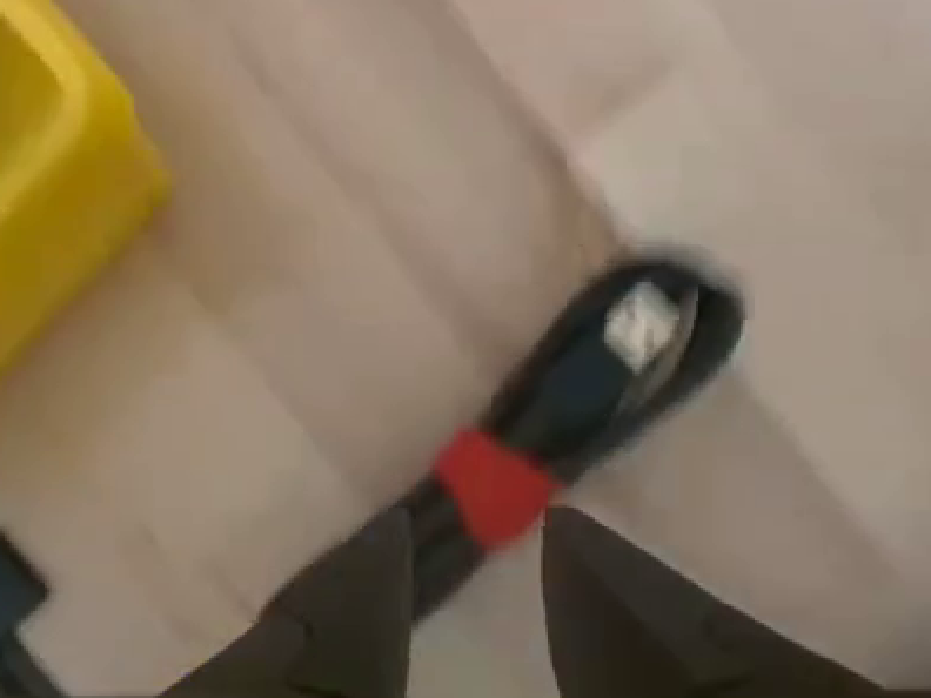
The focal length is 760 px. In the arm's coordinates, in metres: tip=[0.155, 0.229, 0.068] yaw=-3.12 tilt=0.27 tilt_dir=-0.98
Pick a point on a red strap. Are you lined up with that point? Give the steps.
Red strap: pixel (497, 485)
Spot straight below the gripper: (497, 458)
Offset right in the picture ≈ 0.000 m
Offset up in the picture ≈ -0.006 m
Picture right, in the arm's axes = (cos(yaw), sin(yaw)) = (cos(-3.12), sin(-3.12)) = (-1.000, -0.022)
Picture up, in the arm's axes = (-sin(yaw), cos(yaw)) = (0.022, -1.000)
Move = offset right × picture right + offset up × picture up = 0.000 × (-1.000, -0.022) + (-0.006) × (0.022, -1.000) = (0.000, 0.006) m
Target = tip + move = (0.155, 0.229) + (0.000, 0.006) = (0.155, 0.235) m
Length of the move = √(0.000² + 0.006²) = 0.006 m
Lined up (within 0.02 m)? 0.006 < 0.02, so yes
